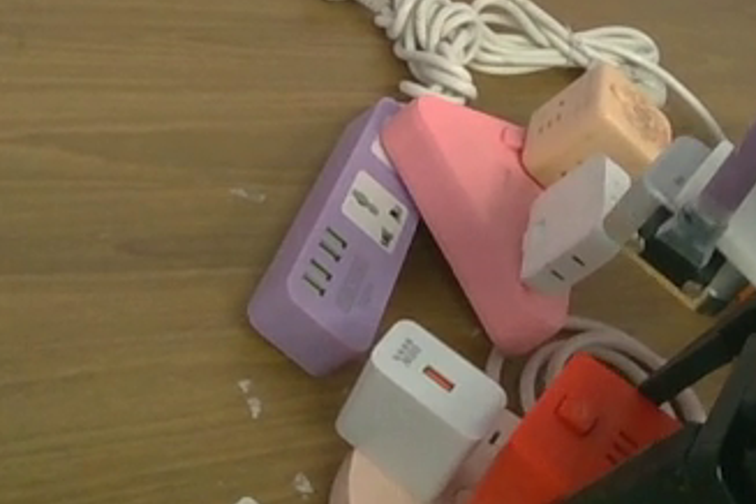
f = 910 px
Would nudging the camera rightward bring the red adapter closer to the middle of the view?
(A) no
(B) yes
(B)
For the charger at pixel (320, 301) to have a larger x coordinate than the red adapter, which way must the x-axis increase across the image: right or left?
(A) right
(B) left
(B)
